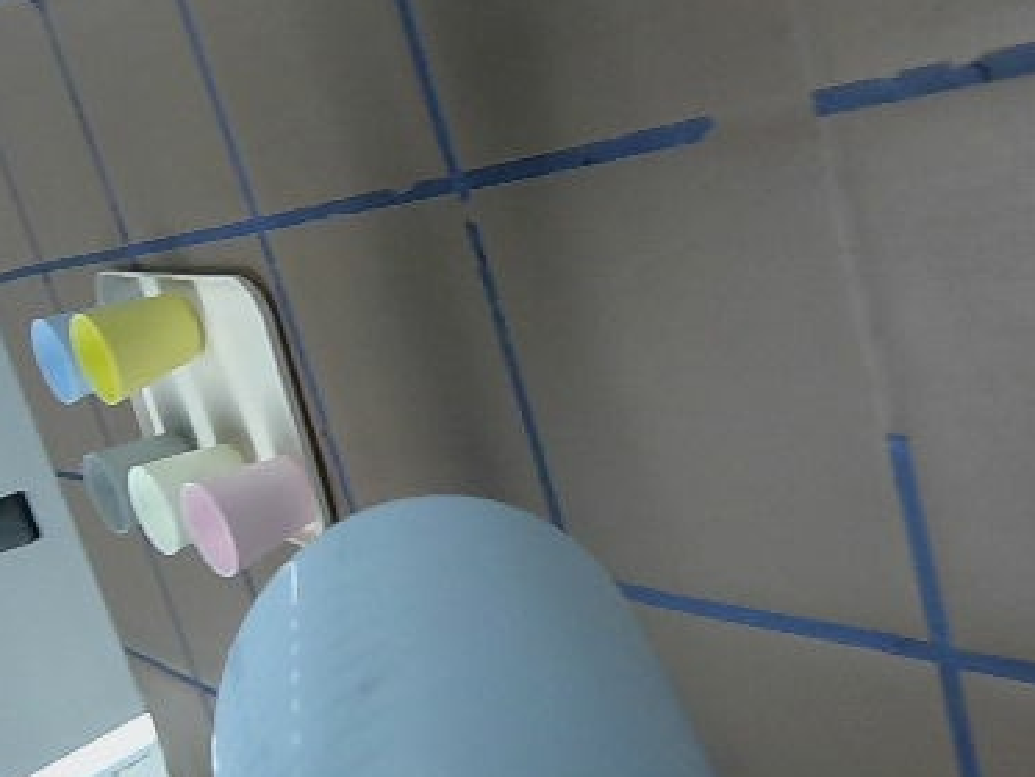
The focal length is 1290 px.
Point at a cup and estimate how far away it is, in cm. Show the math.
Position in the image: (242, 514)
Endpoints: (188, 536), (316, 497)
Size in pixels = sqrt((316 - 188)^2 + (536 - 497)^2) = 134 px
Actual size: about 10.4 cm
Distance from the camera = focal length * actual size / size in pixels = 1290 * 10.4 / 134 = 100.1 cm
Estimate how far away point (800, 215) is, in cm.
52.3
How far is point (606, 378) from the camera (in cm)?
66.2
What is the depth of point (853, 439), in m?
0.55
